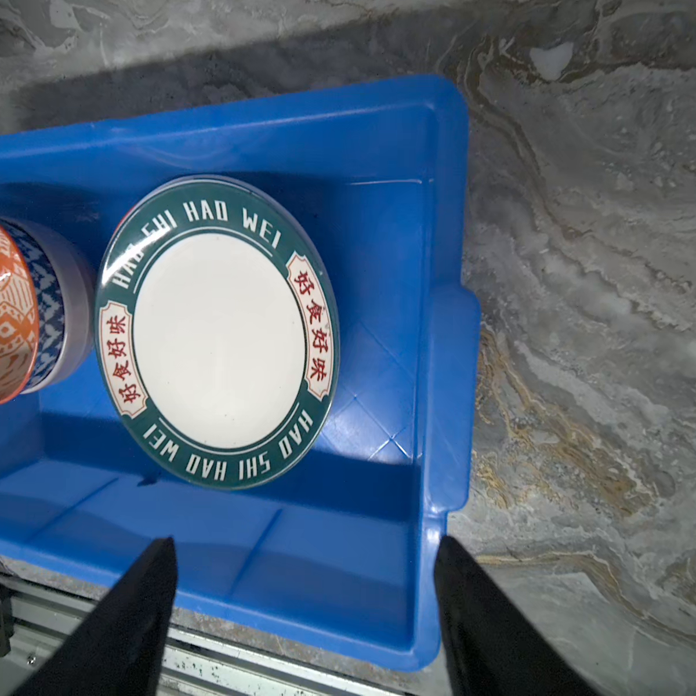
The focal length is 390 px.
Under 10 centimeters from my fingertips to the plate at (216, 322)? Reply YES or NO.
NO.
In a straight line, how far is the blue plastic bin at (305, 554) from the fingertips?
Straight-line range from the fingertips to the blue plastic bin: 16.5 centimeters.
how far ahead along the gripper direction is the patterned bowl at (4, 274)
Measured along the approach axis, the fingertips are short of the patterned bowl at (4, 274) by 22.2 centimeters.
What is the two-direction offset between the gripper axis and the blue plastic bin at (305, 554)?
To line the gripper up with the blue plastic bin at (305, 554) in its own frame, it should move 0.3 centimeters to the right and 13.3 centimeters down.
